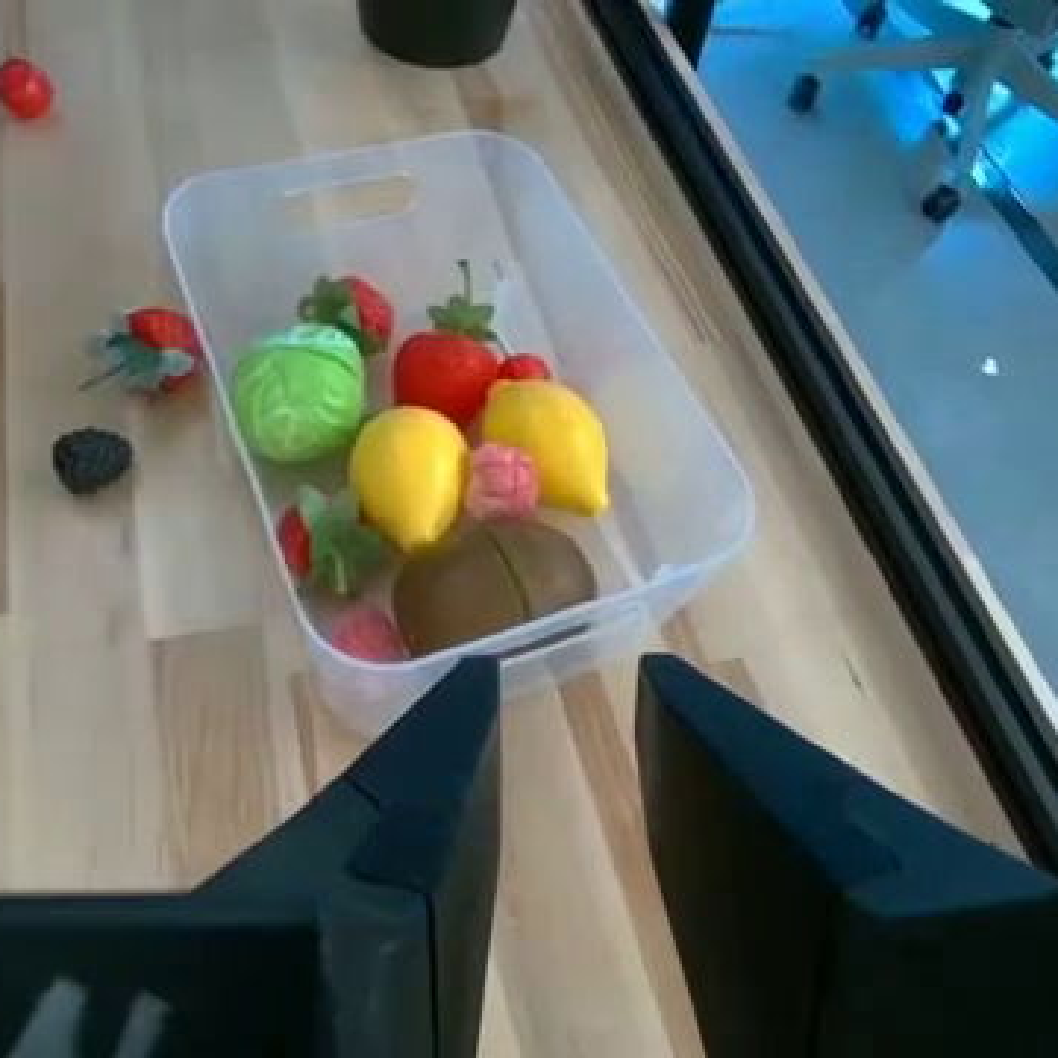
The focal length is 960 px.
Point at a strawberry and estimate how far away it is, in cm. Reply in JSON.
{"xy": [145, 348], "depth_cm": 35.2}
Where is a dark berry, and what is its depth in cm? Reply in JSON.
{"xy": [89, 456], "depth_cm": 33.6}
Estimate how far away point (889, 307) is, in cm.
169.0
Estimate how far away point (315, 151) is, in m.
0.459
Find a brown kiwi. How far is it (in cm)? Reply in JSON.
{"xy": [492, 583], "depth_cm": 30.1}
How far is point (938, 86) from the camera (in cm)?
205.3
